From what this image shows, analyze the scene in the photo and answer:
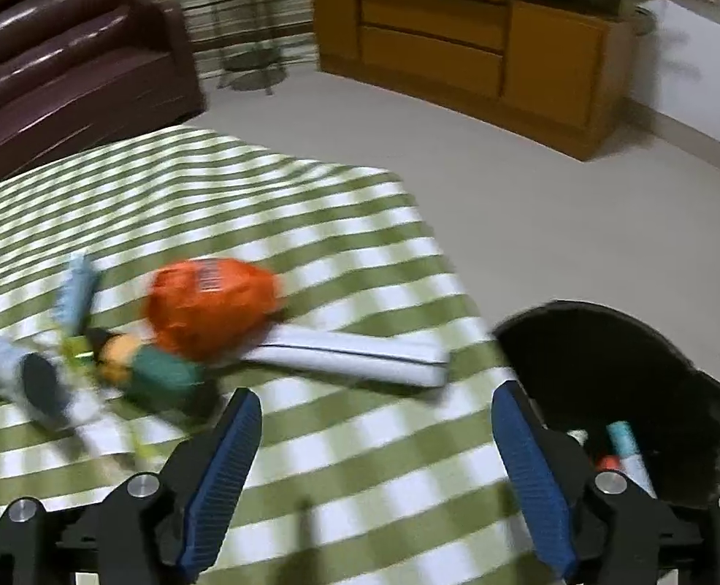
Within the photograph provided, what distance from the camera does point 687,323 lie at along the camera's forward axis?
85.6 centimetres

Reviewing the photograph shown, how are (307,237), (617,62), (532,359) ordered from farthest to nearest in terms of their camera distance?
(617,62) → (532,359) → (307,237)

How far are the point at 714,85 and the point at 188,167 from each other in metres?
1.787

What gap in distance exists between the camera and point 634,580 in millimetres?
48

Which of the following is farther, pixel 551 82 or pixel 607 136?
pixel 607 136

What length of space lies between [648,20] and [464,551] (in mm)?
1779

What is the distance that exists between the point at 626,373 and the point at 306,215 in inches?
10.98

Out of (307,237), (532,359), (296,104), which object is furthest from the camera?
(296,104)

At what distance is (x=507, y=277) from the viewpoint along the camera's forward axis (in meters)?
0.993

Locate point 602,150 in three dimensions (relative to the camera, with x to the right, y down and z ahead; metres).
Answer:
(0.852, -0.501, 1.367)

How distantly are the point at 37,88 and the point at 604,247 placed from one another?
2164 mm

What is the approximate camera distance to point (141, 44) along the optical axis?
160.9 centimetres

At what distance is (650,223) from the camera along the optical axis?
1.097 m

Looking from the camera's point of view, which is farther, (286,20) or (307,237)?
(286,20)

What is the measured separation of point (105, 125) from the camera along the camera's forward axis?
1.438m

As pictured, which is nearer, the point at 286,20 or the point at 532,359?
the point at 532,359

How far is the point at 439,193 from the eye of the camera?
1.222 m

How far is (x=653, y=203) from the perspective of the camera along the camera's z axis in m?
1.161

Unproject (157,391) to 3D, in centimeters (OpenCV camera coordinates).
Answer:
(-7.7, 3.8, 15.7)

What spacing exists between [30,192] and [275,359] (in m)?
0.361

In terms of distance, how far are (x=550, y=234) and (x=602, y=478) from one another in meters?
1.122

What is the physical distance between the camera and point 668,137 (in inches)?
55.80

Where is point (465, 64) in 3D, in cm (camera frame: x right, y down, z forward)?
(35.9, -78.6, 138.6)
